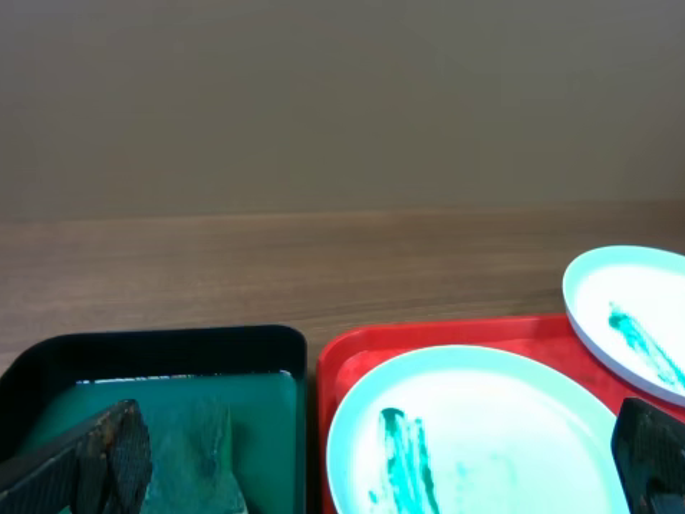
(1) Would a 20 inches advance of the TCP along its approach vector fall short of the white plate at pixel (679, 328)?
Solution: No
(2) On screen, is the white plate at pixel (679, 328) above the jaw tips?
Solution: Yes
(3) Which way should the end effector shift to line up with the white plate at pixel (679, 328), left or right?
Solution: Right
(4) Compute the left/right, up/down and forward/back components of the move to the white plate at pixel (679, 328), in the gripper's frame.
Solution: Right 10.0 inches, down 6.0 inches, forward 10.2 inches
